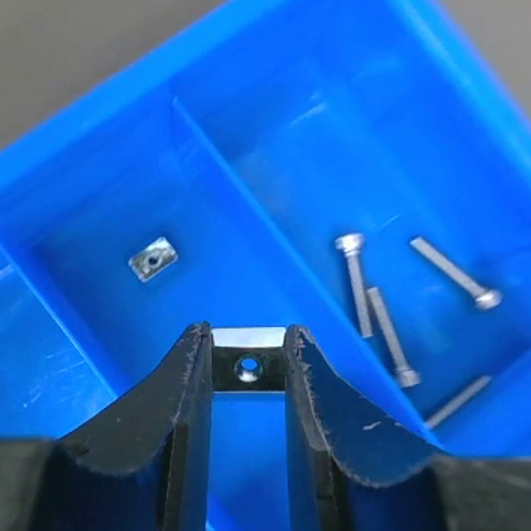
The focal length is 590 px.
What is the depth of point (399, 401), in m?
0.21
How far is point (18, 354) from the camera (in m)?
0.26
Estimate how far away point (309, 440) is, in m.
0.08
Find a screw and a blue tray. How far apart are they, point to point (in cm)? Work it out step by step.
Screw: pixel (485, 297), depth: about 27.0 cm
Blue tray: pixel (324, 107), depth: about 28.6 cm
Difference in the image plane: about 11.7 cm
Depth difference = 28.6 - 27.0 = 1.6 cm
Distance = sqrt(difference in the image plane^2 + depth difference^2) = sqrt(11.7^2 + 1.6^2) = 11.8 cm
